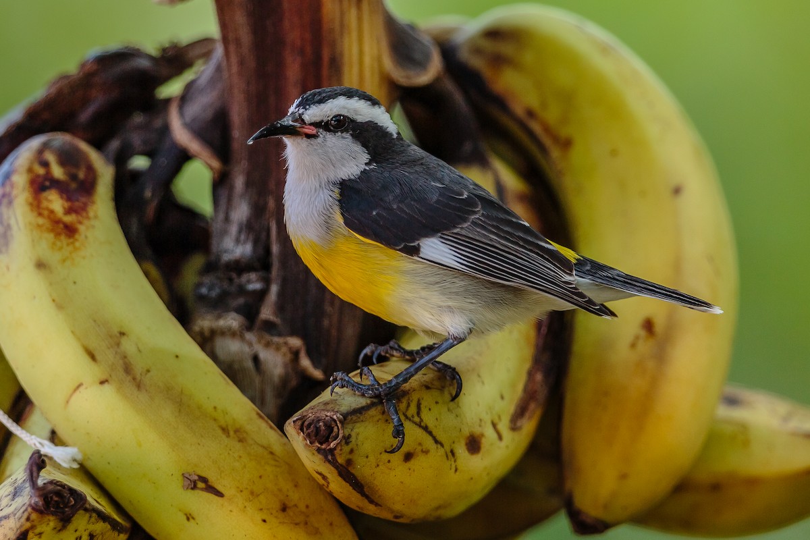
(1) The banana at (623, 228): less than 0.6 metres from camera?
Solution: Yes
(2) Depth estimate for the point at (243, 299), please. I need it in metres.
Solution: 0.267
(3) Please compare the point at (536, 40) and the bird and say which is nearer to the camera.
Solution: bird
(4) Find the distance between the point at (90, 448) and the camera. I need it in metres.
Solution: 0.223
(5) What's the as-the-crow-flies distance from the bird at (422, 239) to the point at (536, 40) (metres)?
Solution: 0.079
